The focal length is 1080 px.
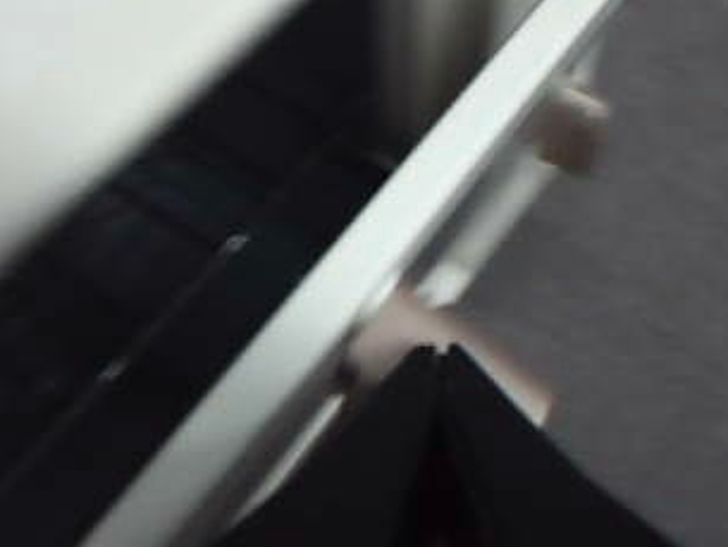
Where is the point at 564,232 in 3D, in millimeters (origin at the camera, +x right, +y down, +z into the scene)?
(66, -13, 354)

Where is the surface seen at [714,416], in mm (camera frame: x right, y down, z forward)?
(104, 42, 321)

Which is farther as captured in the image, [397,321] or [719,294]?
[719,294]

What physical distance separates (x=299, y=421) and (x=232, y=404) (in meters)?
0.02

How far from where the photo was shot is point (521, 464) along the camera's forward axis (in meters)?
0.10

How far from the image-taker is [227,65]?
143 millimetres

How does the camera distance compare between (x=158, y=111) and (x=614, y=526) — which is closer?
(x=614, y=526)

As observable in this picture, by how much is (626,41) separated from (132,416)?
24.3 centimetres

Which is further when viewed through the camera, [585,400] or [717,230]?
[717,230]

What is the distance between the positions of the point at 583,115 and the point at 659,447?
10.7 centimetres

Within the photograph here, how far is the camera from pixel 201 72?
0.456 feet

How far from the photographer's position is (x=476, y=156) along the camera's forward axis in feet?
0.52

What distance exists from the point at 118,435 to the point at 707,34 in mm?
268

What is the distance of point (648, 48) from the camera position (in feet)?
1.28

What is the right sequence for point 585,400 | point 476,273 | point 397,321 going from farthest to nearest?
point 476,273, point 585,400, point 397,321

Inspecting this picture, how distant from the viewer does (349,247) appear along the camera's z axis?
14.8 centimetres

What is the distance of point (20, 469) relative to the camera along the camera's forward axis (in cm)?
23.5

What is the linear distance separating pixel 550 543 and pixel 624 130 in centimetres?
30.5

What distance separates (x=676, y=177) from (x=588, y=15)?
20.0cm

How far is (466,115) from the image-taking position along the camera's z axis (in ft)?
0.53

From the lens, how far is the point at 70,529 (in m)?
0.23

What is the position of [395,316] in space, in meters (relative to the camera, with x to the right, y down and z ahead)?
(0.004, 0.006, 0.151)

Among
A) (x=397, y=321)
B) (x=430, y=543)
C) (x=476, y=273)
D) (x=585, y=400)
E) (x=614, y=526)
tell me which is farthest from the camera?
(x=476, y=273)
